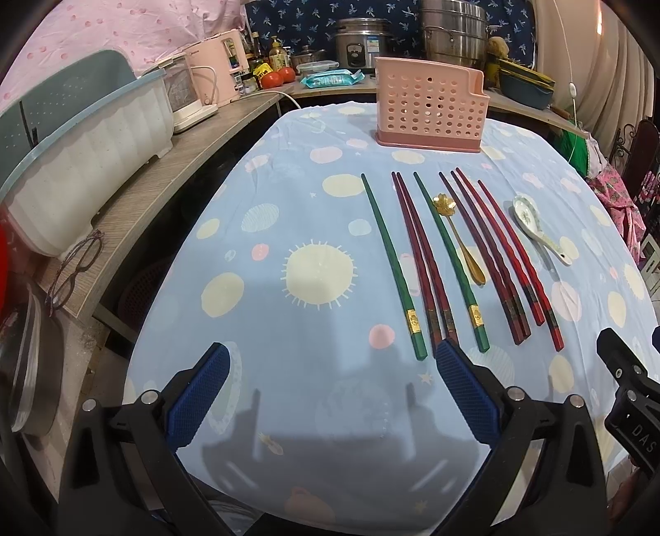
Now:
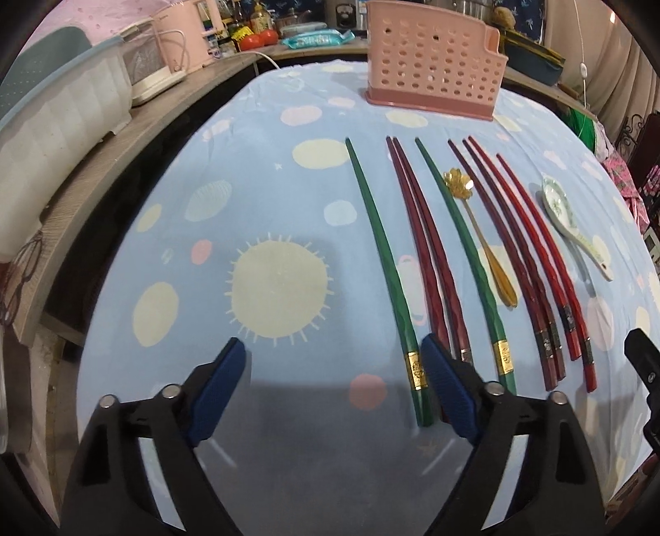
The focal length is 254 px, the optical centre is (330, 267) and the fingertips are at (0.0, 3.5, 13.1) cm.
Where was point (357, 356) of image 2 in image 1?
[373, 314]
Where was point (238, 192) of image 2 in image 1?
[284, 212]
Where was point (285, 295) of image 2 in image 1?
[325, 278]
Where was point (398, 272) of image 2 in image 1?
[399, 263]
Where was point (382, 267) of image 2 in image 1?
[389, 260]
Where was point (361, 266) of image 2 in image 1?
[375, 260]
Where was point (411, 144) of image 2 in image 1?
[410, 177]
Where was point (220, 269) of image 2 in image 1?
[276, 262]
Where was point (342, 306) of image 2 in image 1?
[363, 284]
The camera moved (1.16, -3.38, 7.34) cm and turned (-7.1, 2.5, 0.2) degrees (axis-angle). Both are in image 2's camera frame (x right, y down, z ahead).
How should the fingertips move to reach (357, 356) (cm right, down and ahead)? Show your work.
In image 1: (373, 314)
Lens distortion: small
With the camera's turn undone = (373, 314) rotated by (7.1, -2.5, -0.2) degrees = (361, 282)
Shift in y = 282 - 356 = -74 px
Pixels from centre = 282 - 267 = 15 px
Depth = (focal length * move down - pixels from centre * move ahead) / shift = (254 * (-3.38) - 15 * 7.34) / (-74) = (-858.52 - 110.1) / (-74) = -968.62 / (-74) = 13.1 cm
Right of the camera ≈ 1.4 cm
Down from the camera ≈ 4.8 cm
Offset = (right, down, depth) - fingertips = (1.4, 4.8, 13.1) - (0.0, 3.5, 13.1) = (1.4, 1.3, 0.0) cm
Between the fingers? maybe
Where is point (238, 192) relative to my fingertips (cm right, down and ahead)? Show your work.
In image 1: (284, 212)
Lens distortion: too large to triangulate
Estimated depth ≈ 19.5 cm
Right of the camera ≈ -7.7 cm
Down from the camera ≈ -6.2 cm
Offset = (right, down, depth) - fingertips = (-7.7, -6.2, 19.5) - (0.0, 3.5, 13.1) = (-7.7, -9.7, 6.4) cm
Between the fingers? no
